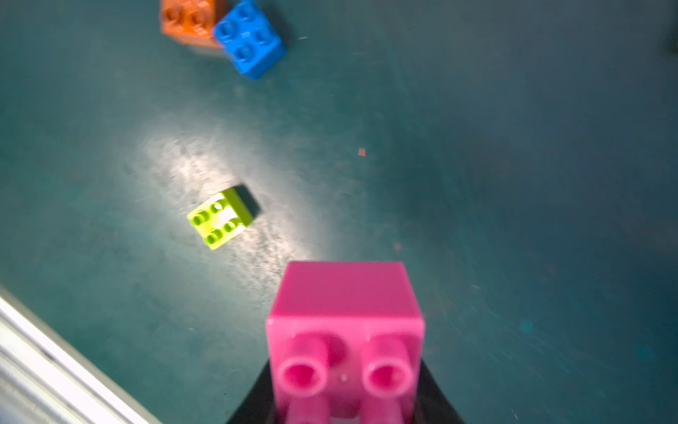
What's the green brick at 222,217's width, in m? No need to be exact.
That'd be about 0.04 meters.

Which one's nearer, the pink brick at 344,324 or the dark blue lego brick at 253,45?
The pink brick sits closer.

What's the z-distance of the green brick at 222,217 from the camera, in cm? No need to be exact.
The green brick at 222,217 sits about 18 centimeters away.

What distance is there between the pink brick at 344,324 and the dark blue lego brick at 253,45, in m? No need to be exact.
The distance is about 0.17 meters.

